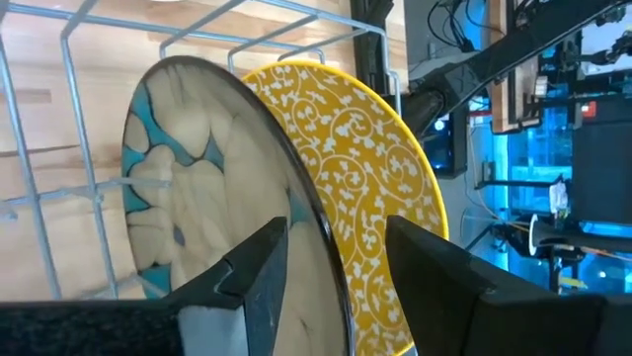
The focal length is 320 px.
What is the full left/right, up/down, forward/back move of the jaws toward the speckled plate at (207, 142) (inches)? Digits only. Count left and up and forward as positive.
[+2.7, +0.5, +2.8]
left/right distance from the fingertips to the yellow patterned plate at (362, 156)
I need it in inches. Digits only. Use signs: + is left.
-0.7
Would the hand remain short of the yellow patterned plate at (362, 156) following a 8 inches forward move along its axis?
nope
